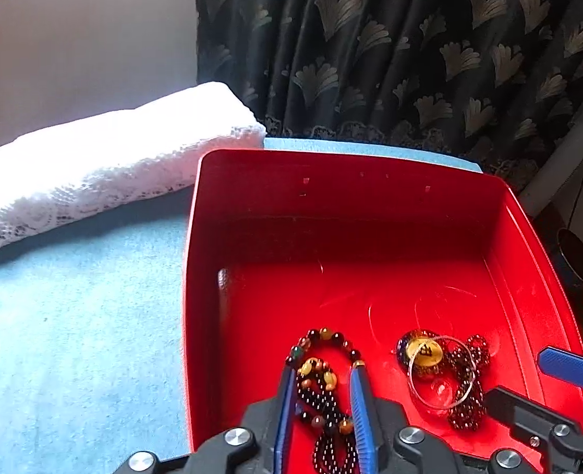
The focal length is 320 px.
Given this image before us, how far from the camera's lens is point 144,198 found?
246mm

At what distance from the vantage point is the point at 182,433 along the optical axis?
0.150m

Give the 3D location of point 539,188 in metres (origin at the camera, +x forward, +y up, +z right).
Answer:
(0.842, 0.206, 0.825)

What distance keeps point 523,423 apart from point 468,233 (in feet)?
0.684

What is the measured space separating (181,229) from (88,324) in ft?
0.324

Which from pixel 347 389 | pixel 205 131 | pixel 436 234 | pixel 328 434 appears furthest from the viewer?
pixel 436 234

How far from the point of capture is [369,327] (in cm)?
20.7

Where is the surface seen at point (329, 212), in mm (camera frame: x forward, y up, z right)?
(251, 20, 30)

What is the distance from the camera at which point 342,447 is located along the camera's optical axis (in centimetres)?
14.9

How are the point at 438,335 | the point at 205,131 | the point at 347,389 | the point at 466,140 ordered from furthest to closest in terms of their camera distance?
the point at 466,140, the point at 205,131, the point at 438,335, the point at 347,389

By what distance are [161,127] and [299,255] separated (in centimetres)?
16.5

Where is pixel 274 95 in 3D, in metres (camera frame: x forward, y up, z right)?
(0.732, 0.350, -0.047)

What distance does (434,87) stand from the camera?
2.659 ft

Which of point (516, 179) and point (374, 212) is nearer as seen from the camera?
point (374, 212)

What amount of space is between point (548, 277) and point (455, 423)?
0.427 feet

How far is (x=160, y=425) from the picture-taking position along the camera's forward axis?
0.495ft

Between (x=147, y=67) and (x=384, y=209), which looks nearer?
(x=384, y=209)

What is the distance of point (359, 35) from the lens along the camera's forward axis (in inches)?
23.09

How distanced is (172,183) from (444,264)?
0.236 metres

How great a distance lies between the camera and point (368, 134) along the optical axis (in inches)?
34.51

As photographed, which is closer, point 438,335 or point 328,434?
point 328,434

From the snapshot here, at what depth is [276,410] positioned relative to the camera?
87 mm

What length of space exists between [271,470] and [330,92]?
785mm
